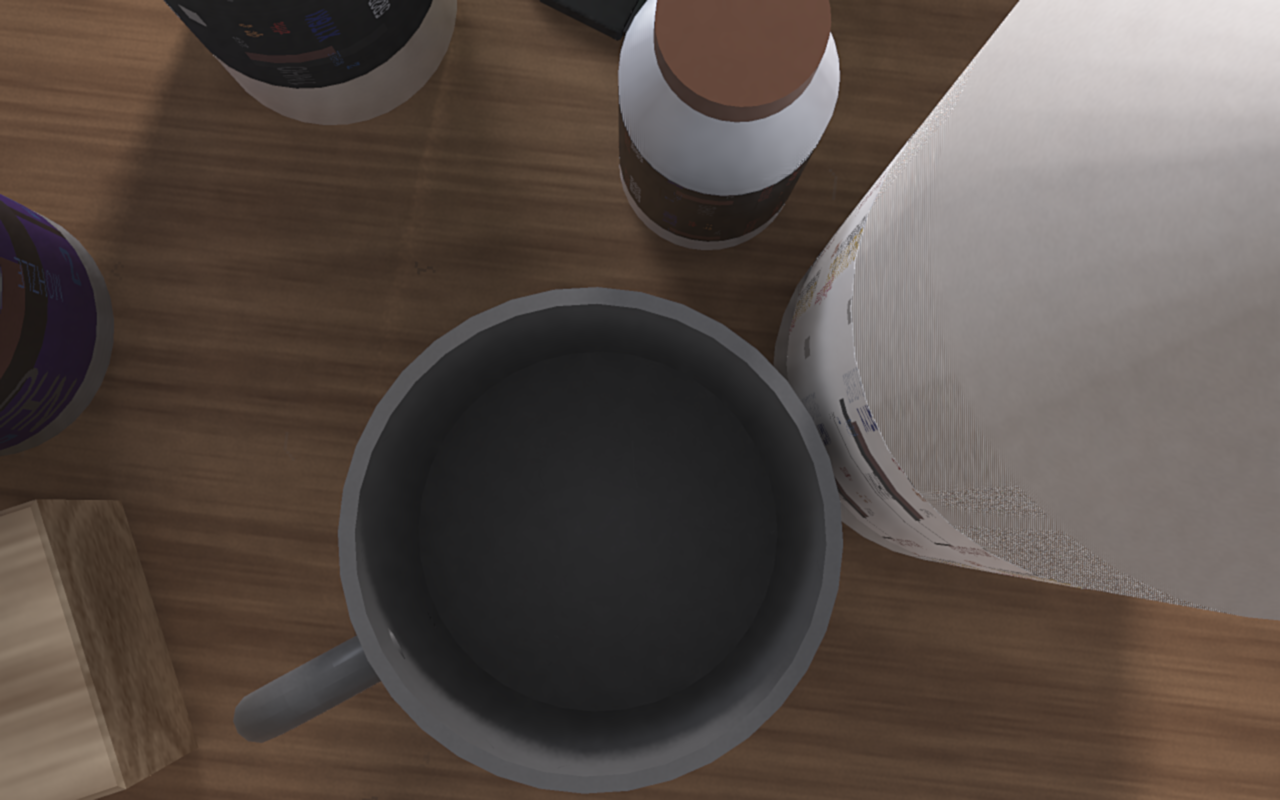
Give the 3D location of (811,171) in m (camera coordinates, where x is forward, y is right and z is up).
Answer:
(0.454, 0.041, 0.055)

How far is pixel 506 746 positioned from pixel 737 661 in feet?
0.261

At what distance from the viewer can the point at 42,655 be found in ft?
1.244

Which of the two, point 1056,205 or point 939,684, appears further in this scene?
point 939,684

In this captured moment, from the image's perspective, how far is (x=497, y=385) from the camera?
0.446 meters

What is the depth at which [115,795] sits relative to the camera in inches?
17.49

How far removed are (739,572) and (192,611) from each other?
0.130 m

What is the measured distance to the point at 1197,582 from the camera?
0.213m

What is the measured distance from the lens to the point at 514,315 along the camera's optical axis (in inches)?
13.41

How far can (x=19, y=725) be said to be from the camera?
378 millimetres

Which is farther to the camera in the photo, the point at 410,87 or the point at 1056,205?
the point at 410,87

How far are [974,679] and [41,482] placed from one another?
0.226 m

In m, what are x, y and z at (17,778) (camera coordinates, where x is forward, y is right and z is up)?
(0.378, -0.125, -0.076)

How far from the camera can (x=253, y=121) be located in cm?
45.3

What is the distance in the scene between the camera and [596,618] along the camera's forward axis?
17.46 inches

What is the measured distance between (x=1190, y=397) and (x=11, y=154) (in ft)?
1.109

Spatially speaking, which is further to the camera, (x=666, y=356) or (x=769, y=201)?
(x=666, y=356)
